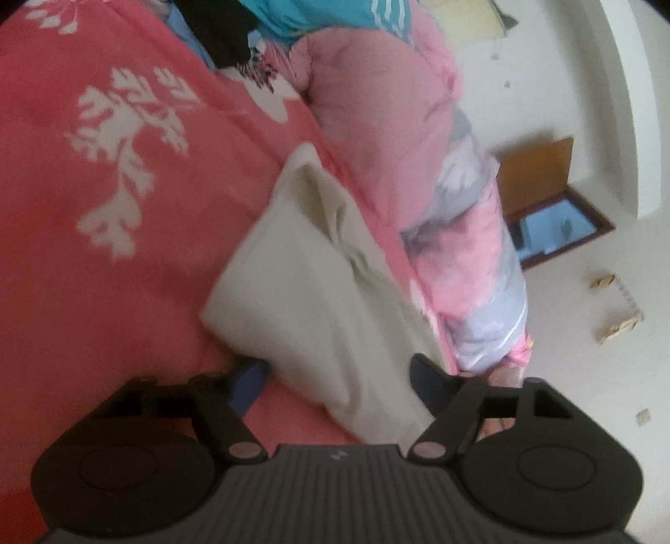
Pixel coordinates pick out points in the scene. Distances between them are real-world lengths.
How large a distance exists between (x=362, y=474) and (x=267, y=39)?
525mm

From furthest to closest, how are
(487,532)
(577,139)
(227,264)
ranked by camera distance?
(577,139), (227,264), (487,532)

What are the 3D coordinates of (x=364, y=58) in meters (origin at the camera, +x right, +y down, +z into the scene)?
(0.040, -0.324, 0.356)

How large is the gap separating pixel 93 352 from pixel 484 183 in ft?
2.12

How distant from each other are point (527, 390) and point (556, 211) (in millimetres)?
3089

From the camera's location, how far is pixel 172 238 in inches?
4.78

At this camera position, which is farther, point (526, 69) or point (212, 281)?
point (526, 69)

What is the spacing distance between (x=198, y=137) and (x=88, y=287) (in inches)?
5.10

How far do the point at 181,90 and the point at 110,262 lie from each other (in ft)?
0.49

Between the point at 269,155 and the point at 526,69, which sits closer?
the point at 269,155

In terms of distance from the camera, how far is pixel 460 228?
599 mm

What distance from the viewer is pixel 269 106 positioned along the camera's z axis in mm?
320

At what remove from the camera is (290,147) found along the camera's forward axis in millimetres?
335

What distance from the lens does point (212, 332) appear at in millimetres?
125

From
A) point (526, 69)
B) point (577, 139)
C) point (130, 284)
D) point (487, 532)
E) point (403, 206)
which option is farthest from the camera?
point (577, 139)

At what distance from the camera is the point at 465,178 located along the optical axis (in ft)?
1.75

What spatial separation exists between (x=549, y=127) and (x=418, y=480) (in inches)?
119.87

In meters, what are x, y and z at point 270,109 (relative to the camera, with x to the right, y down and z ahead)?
(-0.078, -0.208, 0.319)

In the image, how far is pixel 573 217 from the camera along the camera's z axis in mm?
2141

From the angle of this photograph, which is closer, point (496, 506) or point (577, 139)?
point (496, 506)

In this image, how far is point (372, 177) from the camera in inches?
19.03

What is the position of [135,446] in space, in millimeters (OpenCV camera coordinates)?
(-44, 35, 52)

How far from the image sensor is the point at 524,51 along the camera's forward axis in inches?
63.73
